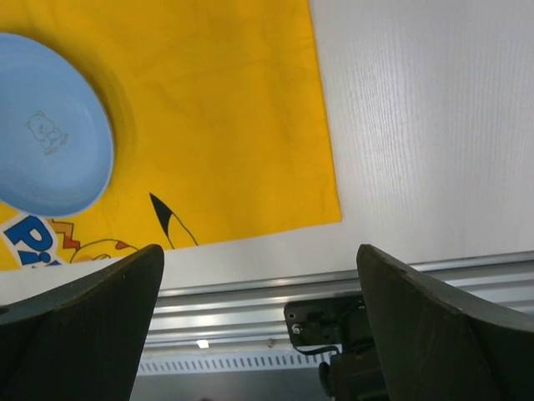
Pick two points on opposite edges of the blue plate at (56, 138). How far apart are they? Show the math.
Real size: about 18.4 cm
Opposite edges: (56, 54), (56, 216)
Size in pixels = 216 - 54 = 162 px
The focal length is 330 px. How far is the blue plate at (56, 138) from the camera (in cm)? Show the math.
Distance from the camera = focal length * real size / size in pixels = 330 * 18.4 / 162 = 37.5 cm
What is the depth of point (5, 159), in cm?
38.9
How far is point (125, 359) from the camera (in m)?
0.108
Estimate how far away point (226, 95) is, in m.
0.337
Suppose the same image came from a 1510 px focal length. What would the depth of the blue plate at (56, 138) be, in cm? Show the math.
Distance from the camera = focal length * real size / size in pixels = 1510 * 18.4 / 162 = 171.5 cm
